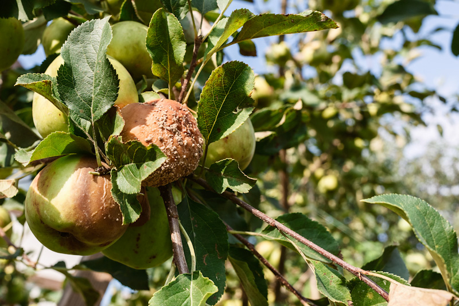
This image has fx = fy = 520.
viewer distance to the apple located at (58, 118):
37.6 cm
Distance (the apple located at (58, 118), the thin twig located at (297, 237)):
18.9 cm
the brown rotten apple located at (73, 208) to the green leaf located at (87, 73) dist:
8.8 cm
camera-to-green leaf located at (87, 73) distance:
34.3 cm
